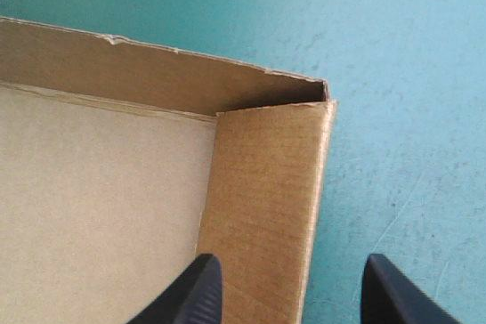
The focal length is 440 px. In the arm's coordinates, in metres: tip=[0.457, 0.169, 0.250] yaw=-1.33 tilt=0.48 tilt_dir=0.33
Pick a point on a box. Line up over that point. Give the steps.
Box: pixel (149, 157)
Spot straight below the gripper: (292, 266)
Error right in the image: about -0.099 m
Error up in the image: about 0.059 m
Image right, in the arm's axes = (cos(yaw), sin(yaw)) = (cos(-1.33), sin(-1.33)) = (0.238, -0.971)
Image up, in the arm's axes = (-sin(yaw), cos(yaw)) = (0.971, 0.238)
Move = error right * image right + error up * image up = -0.099 * (0.238, -0.971) + 0.059 * (0.971, 0.238) = (0.034, 0.110) m
Target = tip + move = (0.457, 0.169) + (0.034, 0.110) = (0.491, 0.279) m
Distance to move = sqrt(0.034^2 + 0.110^2) = 0.115 m
Lined up already (within 0.02 m)? 0.115 >= 0.02, so no
